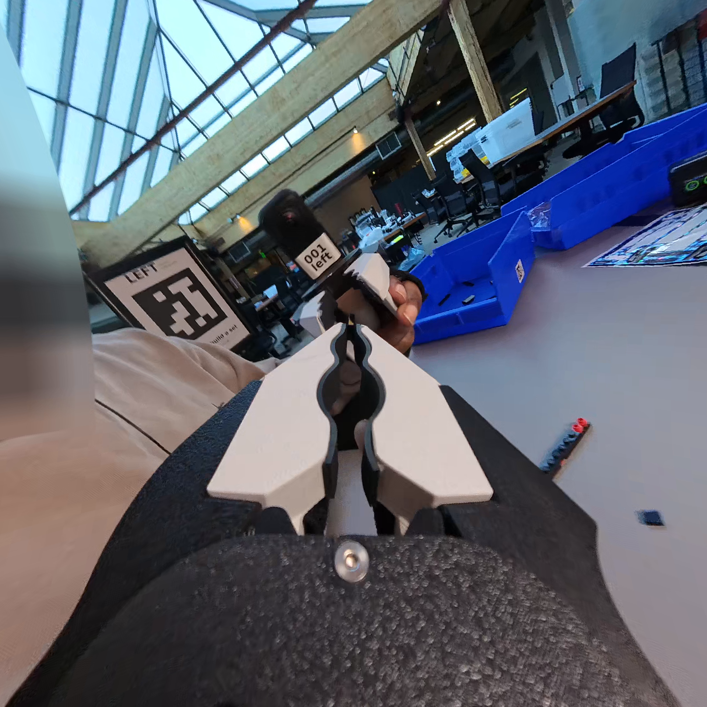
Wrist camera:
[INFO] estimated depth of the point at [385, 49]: 159.9 in
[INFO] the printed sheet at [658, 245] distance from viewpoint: 15.8 in
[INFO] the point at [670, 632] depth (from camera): 5.5 in
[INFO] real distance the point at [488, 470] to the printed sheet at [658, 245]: 21.0 in
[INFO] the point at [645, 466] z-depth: 7.9 in
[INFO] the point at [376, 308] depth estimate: 10.5 in
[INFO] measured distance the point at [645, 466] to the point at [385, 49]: 226.1 in
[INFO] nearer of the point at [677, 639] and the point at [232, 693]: The point at [232, 693]
